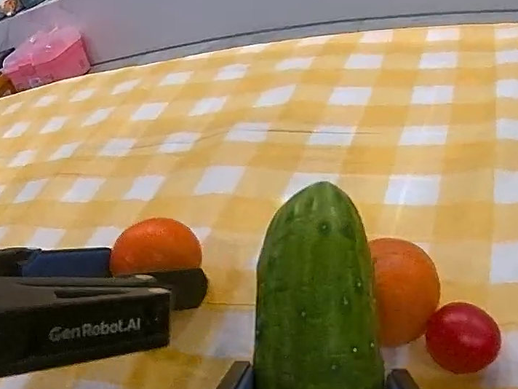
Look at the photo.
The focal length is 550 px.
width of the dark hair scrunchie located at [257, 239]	No dark hair scrunchie in this image.
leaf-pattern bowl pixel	Not in view.
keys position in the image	Not found.
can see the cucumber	Yes.
